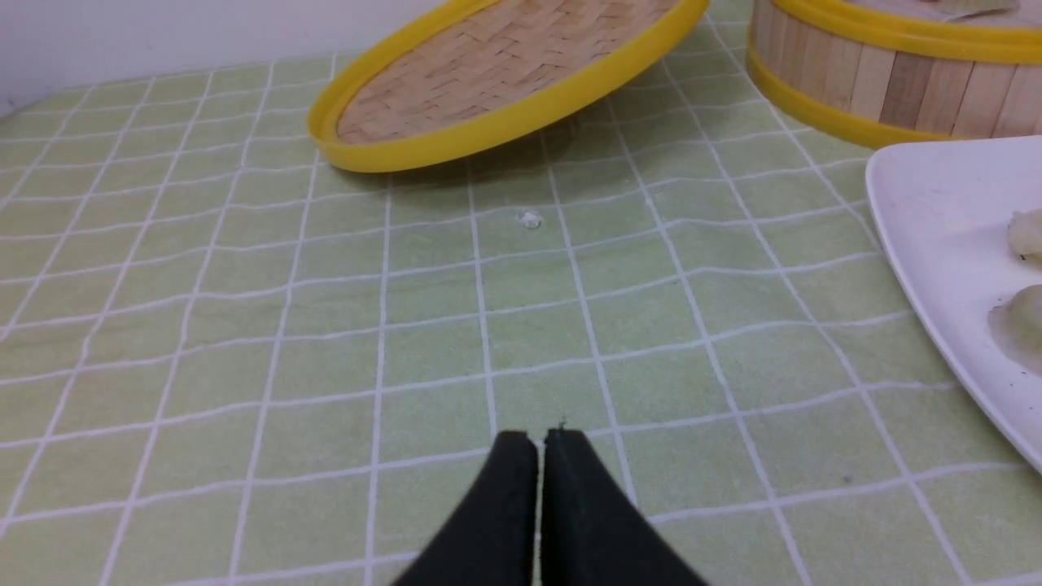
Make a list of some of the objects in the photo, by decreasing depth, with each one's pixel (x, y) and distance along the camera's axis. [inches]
1. yellow rimmed wicker basket: [466, 77]; 20.0 in
2. round wooden steamer basket: [870, 73]; 15.5 in
3. white plate: [943, 212]; 14.0 in

